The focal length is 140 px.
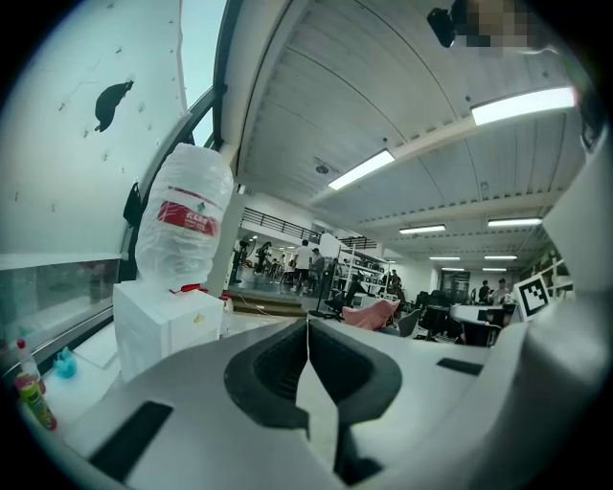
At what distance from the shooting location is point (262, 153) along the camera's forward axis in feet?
7.653

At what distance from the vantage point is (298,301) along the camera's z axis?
3.321 metres

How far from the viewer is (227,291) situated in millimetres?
2563

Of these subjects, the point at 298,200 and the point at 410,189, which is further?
the point at 298,200

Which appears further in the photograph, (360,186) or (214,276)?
(360,186)

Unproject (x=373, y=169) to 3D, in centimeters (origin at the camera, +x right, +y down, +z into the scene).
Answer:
(90.6, -103.8, 169.6)

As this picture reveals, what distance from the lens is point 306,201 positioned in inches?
139.77

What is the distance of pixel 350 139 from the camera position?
1655 millimetres

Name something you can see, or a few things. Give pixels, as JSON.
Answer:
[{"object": "dispenser", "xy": [163, 324]}]

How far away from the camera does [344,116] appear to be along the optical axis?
134.8 centimetres

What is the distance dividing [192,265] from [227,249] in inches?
61.95

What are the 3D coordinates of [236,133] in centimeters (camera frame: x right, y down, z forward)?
(-96.3, -159.6, 160.2)

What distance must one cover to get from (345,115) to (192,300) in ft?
7.054

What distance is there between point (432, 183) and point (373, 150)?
3.979 ft

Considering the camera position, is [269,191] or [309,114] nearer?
[309,114]

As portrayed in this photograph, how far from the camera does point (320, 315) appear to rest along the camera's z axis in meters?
3.134

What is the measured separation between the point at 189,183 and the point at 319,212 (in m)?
3.606

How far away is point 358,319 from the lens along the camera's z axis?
5.977 ft
